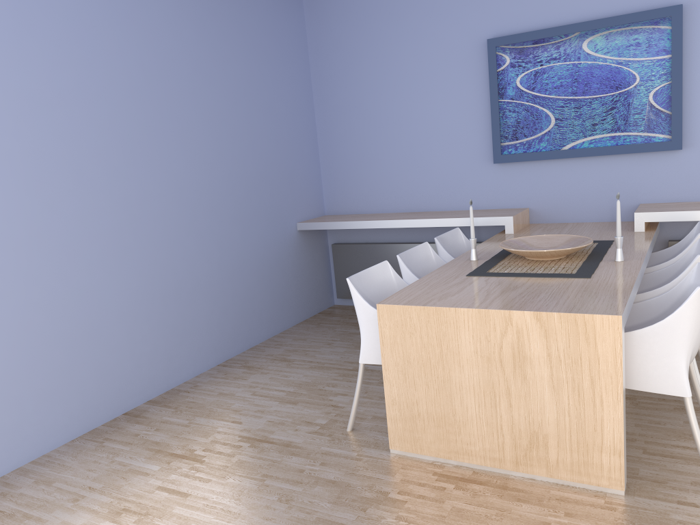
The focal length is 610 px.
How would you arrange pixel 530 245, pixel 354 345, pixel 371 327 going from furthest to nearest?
pixel 354 345 > pixel 530 245 > pixel 371 327

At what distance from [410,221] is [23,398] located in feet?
9.15

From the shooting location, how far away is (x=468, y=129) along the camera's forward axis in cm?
470

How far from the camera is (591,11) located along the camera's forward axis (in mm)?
4118

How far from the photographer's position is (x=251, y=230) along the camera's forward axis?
4606mm

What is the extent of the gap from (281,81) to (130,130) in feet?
5.41

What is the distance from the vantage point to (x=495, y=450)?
256 cm

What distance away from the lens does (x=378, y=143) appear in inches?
201

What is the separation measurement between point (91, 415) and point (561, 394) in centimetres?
252

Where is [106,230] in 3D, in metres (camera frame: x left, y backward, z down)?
(1.40, -3.48, -0.18)

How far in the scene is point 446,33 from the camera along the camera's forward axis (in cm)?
463

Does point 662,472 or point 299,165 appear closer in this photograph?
point 662,472

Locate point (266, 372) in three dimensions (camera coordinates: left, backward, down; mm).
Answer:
(555, -4049, 733)

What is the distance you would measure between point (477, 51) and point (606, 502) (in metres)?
3.35

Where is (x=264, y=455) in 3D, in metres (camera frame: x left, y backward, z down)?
(0.41, -2.92, 0.93)

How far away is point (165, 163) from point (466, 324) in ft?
7.59

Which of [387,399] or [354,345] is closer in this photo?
[387,399]

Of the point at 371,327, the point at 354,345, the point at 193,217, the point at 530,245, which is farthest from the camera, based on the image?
the point at 354,345

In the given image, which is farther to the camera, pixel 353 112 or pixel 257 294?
pixel 353 112

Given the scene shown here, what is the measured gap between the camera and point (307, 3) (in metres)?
5.16

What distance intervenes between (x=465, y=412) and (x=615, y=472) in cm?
61

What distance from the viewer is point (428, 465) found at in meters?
2.68

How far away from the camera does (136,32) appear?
12.0 feet
